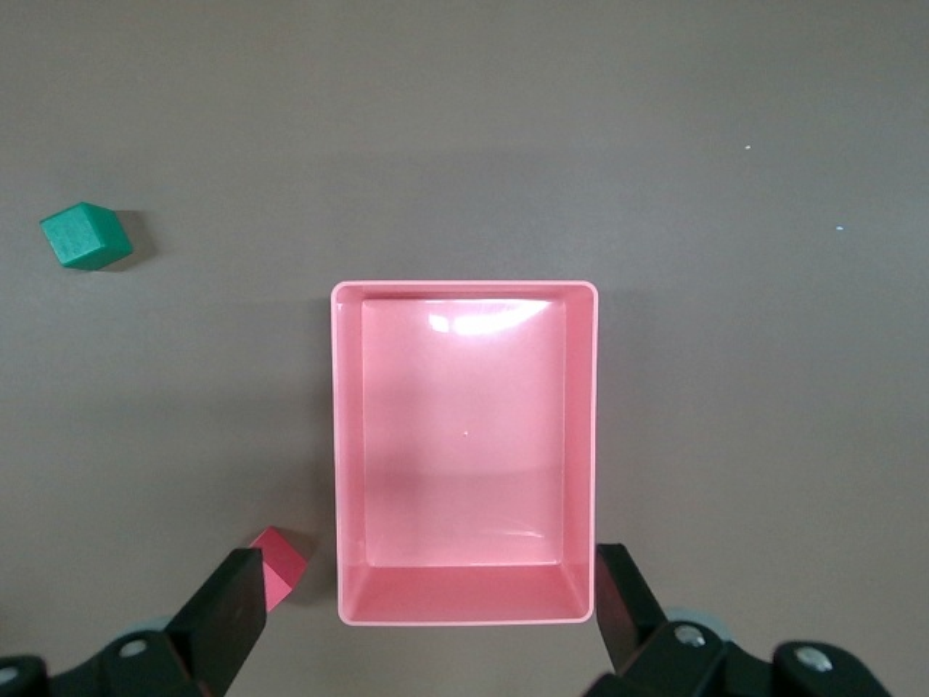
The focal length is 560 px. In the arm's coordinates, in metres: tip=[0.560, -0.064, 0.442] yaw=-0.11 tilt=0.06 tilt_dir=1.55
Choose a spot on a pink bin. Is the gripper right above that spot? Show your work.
Pink bin: at (466, 378)
Going straight down, the gripper lands at: (456, 385)
Error right in the image ≈ 0.011 m
Error up in the image ≈ 0.006 m
Image right, in the arm's axes = (cos(yaw), sin(yaw)) = (cos(-0.11), sin(-0.11)) = (0.994, -0.110)
Image up, in the arm's axes = (-sin(yaw), cos(yaw)) = (0.110, 0.994)
Move = error right × image right + error up × image up = 0.011 × (0.994, -0.110) + 0.006 × (0.110, 0.994) = (0.012, 0.005) m
Goal = tip + move = (0.560, -0.064) + (0.012, 0.005) = (0.572, -0.059) m
Length of the move = √(0.012² + 0.005²) = 0.013 m
Lined up (within 0.02 m)? 0.013 < 0.02, so yes
